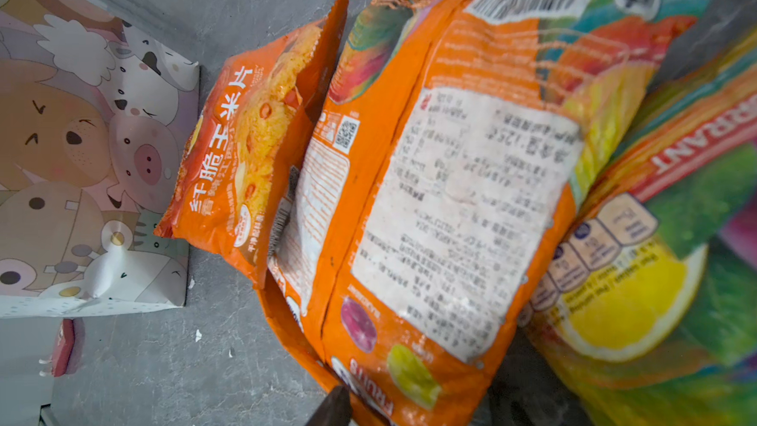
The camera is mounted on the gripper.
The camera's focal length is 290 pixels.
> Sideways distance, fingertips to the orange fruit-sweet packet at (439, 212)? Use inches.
Right by 0.3 in
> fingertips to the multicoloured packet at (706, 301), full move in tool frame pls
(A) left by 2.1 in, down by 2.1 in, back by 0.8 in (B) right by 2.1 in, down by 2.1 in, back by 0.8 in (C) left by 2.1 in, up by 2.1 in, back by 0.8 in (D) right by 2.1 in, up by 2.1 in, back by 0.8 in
D
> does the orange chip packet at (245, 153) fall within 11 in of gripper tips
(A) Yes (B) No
A
